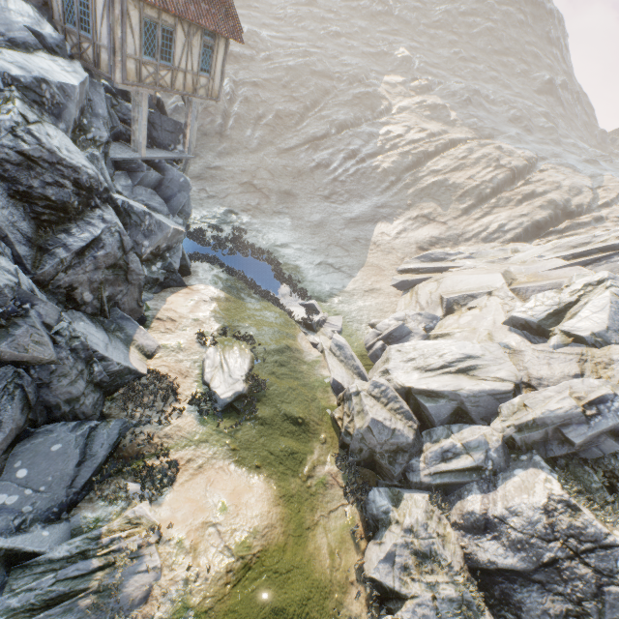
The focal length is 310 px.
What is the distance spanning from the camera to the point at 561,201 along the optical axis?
110 feet

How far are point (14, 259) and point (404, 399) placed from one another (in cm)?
1468

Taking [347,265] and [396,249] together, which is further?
[396,249]

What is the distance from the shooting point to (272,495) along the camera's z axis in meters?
10.2

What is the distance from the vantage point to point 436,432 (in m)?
13.1

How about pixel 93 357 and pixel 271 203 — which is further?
pixel 271 203

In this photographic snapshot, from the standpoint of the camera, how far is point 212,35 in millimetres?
15266

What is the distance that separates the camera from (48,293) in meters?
8.60

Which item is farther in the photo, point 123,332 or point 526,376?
point 526,376

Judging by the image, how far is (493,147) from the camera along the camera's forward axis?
4044 cm

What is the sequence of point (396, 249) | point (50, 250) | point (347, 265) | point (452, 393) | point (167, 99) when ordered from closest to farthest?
point (50, 250), point (452, 393), point (347, 265), point (396, 249), point (167, 99)

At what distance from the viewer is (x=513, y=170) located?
37.4 meters

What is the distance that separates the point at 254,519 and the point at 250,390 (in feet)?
16.3

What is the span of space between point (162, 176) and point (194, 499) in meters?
16.2

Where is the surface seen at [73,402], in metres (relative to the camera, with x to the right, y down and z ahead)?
(-6.33, 2.51, 8.32)

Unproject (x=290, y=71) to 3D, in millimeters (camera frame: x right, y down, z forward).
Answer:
(-2736, -34592, 44906)

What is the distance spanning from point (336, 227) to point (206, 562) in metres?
27.8

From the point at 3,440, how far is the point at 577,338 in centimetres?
2025

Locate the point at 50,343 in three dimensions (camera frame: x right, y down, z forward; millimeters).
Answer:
(-6172, 819, 7383)

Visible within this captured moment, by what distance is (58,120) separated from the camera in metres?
10.2

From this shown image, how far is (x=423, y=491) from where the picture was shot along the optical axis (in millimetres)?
11734

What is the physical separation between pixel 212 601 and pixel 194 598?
0.41 metres

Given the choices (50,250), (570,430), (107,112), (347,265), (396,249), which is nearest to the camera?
(50,250)
